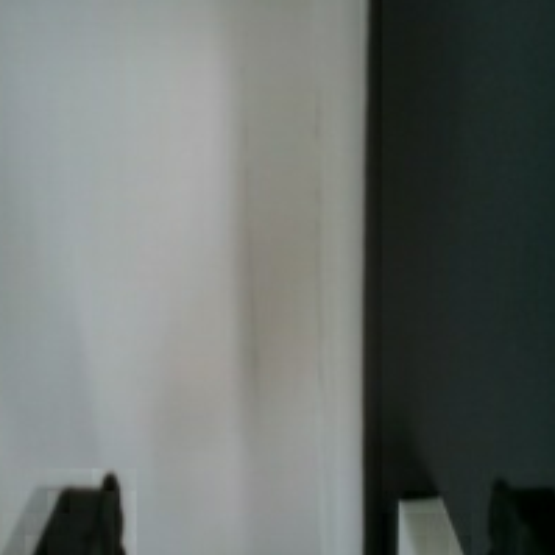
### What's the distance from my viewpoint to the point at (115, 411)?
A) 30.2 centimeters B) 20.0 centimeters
B)

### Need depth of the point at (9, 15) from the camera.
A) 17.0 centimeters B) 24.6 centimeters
A)

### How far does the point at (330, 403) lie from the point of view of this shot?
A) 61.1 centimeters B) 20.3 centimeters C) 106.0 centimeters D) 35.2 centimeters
B)

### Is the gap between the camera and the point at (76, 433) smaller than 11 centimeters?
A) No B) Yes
A)

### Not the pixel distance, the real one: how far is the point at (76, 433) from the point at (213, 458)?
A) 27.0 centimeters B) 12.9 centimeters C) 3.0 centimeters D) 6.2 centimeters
D)

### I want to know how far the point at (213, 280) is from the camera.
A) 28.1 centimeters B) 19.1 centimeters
B)

